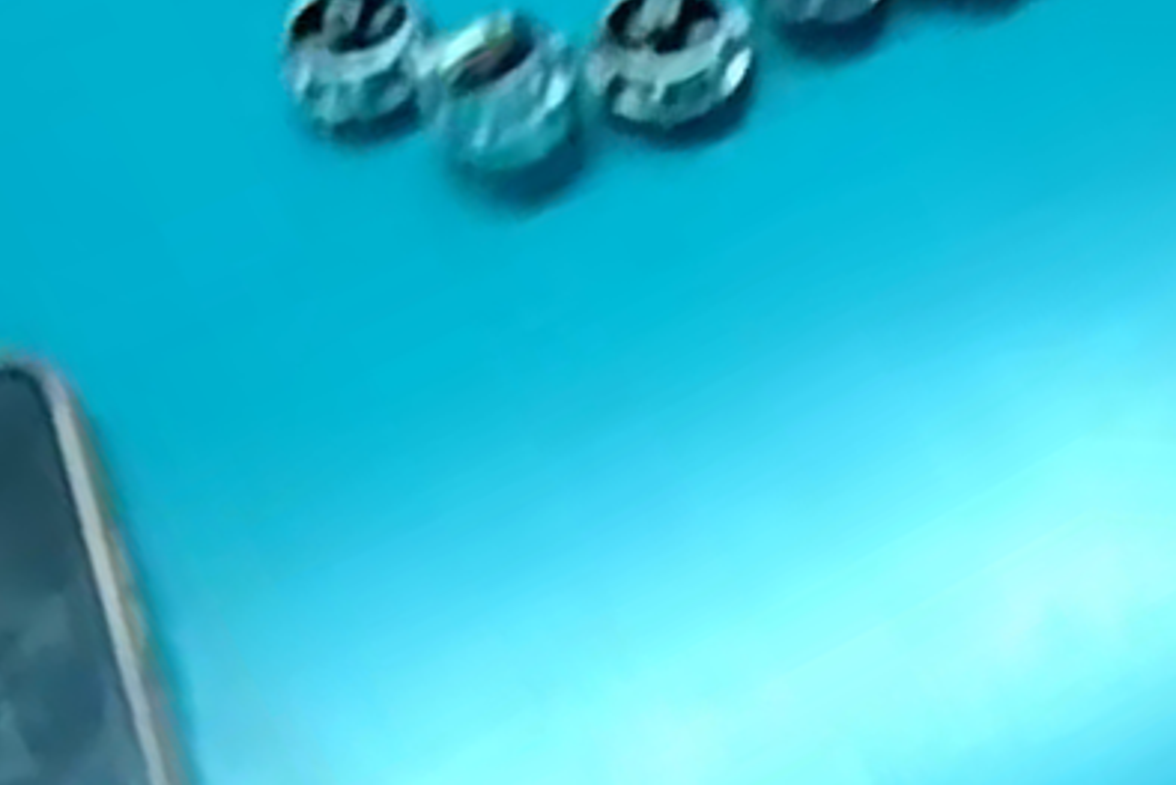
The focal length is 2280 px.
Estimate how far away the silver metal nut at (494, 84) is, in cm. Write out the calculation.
Endpoints: (503, 11), (503, 178)
Real size ≈ 2.6 cm
Apparent size = 178 - 11 = 167 px
Depth = focal length · real size / apparent size = 2280 · 2.6 / 167 = 35.5 cm
